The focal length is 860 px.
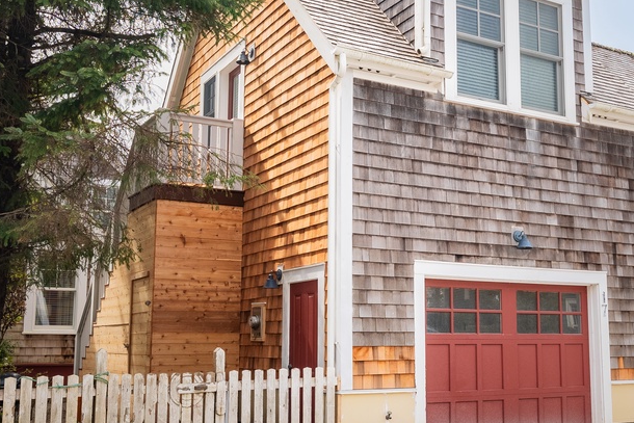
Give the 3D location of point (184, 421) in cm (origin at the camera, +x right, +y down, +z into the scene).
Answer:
(-143, 229, 971)

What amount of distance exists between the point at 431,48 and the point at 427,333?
3854mm

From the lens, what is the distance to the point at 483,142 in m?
11.8

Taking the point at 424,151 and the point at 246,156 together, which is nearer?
the point at 424,151

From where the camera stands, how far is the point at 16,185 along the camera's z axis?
11.6 m

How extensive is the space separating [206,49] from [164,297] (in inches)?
223

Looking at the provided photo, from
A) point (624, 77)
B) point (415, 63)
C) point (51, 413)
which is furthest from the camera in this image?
point (624, 77)

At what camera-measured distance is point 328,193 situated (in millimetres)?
10835

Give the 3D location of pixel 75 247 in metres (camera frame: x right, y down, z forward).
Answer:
(-3.00, 0.45, 11.20)

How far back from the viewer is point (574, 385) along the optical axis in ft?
40.4

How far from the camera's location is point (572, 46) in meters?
12.9

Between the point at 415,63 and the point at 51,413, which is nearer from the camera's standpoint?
the point at 51,413

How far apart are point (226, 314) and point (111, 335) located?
2.53 meters

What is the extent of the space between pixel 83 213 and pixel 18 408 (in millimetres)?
2906

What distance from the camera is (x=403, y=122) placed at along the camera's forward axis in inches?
444

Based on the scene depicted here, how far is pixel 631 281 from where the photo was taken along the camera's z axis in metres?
12.7

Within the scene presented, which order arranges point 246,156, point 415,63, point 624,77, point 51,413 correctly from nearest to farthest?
point 51,413
point 415,63
point 246,156
point 624,77

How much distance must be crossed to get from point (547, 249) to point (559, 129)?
6.10 feet

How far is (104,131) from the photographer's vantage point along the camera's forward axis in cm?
1120

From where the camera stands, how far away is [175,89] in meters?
18.0

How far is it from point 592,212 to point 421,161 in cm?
309

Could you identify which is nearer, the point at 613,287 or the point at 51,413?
the point at 51,413

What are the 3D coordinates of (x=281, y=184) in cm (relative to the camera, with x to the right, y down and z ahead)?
(-49, -39, 1234)
